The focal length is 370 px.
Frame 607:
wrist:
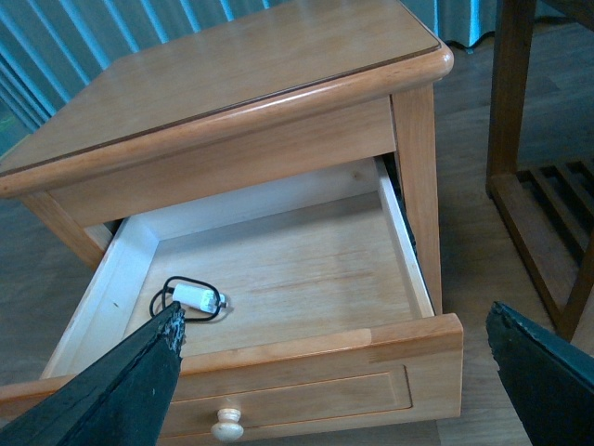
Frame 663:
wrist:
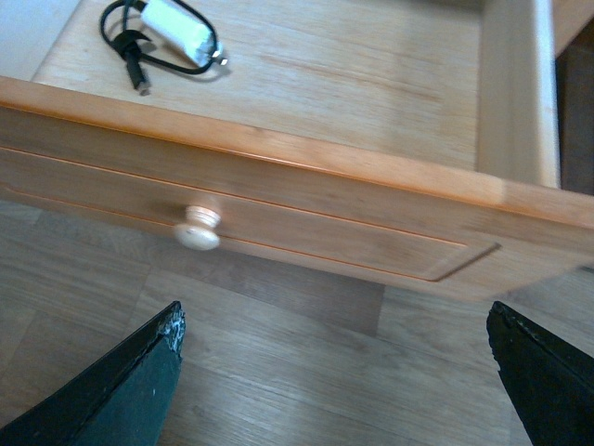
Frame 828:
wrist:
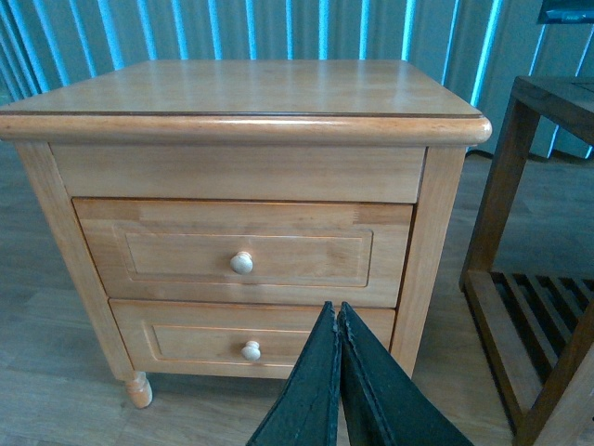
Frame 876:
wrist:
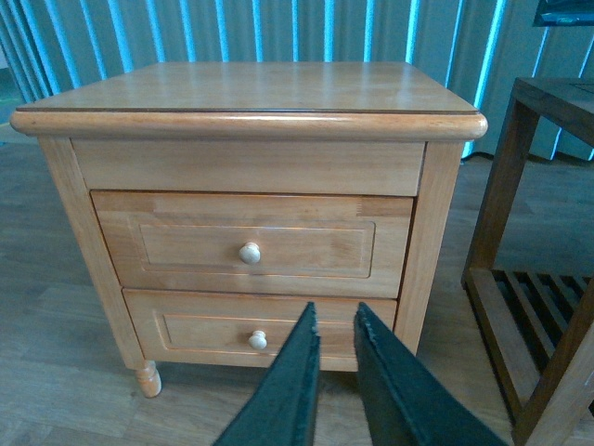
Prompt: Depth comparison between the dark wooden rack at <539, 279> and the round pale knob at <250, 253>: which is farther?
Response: The farther one is the dark wooden rack.

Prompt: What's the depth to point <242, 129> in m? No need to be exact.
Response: I'd say 0.36 meters.

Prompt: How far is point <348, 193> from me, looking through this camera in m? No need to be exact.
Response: I'd estimate 0.40 meters.

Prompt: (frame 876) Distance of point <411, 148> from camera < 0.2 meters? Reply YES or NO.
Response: NO

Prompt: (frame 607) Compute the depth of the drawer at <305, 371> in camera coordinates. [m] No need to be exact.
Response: 0.26 meters, roughly.

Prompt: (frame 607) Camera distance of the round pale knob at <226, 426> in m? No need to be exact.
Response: Depth: 0.29 meters.

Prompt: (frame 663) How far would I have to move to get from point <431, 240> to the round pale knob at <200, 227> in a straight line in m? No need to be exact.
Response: I'd say 0.12 meters.

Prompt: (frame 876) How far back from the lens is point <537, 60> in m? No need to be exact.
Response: It's roughly 1.34 meters from the lens.

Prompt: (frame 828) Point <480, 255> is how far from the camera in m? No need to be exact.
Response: Roughly 0.80 meters from the viewpoint.

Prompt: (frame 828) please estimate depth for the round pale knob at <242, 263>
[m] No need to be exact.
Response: I'd say 0.41 meters.

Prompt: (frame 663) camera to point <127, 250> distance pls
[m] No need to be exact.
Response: That's 0.54 meters.

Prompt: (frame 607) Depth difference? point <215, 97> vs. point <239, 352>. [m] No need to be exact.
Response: 0.11 meters farther.

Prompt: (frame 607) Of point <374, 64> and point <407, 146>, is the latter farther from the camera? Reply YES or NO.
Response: YES

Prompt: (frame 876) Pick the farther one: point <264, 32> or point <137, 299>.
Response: That's point <264, 32>.

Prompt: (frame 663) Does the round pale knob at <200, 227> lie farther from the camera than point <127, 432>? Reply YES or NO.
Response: YES

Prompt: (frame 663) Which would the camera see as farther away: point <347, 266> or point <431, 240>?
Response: Point <347, 266>, I'd say.

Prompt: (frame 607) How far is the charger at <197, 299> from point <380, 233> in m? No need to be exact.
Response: approx 0.22 meters

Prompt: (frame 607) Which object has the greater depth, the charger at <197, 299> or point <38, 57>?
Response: Point <38, 57> is the more distant one.

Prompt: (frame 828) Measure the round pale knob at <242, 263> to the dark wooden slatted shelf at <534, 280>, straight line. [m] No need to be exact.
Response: The distance is about 0.70 meters.

